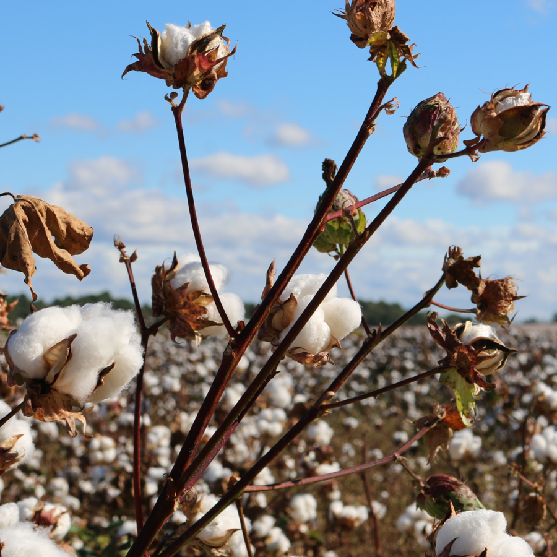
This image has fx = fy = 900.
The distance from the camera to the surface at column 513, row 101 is 462 mm.
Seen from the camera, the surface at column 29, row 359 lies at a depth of 421 mm.
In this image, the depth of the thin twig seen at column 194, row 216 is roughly 457 mm.
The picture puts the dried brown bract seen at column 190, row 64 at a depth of 474 mm.
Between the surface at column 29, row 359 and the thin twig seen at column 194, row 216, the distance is 108 mm.
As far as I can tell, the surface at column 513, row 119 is 453 mm from the camera.
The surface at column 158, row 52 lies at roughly 478 mm from the camera.
